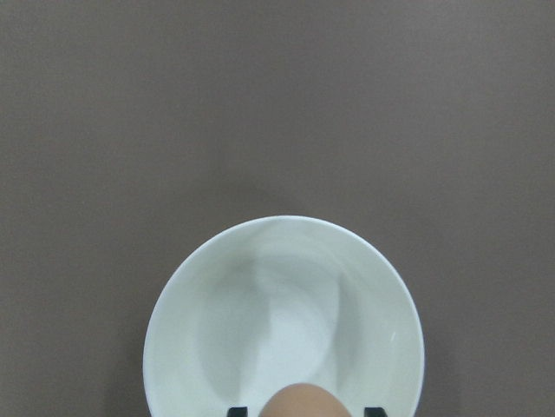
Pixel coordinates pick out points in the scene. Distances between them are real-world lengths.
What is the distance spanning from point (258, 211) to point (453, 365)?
0.131 meters

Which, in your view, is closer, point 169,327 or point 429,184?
point 169,327

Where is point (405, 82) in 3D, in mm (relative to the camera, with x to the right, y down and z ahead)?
(71, -72, 225)

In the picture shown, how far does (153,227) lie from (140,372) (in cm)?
7.2

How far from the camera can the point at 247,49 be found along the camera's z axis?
0.721 feet

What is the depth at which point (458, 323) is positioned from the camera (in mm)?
215

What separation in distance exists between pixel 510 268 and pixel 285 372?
13.4cm

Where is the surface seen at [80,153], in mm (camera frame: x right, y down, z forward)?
(-102, -30, 208)

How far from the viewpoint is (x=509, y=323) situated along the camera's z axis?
21.7cm

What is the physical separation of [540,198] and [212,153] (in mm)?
183

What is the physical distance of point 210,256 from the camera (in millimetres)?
184

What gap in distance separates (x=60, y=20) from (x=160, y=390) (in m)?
0.195

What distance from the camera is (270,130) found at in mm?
217

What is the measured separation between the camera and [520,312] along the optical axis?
0.218m

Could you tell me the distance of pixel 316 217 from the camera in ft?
0.704

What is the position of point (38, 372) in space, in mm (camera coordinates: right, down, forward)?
(-118, 79, 198)

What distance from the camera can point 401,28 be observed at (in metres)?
0.227

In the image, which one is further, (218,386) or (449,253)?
(449,253)

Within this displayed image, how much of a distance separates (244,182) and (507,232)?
5.79 inches

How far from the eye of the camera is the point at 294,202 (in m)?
0.215

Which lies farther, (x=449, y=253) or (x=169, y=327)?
(x=449, y=253)
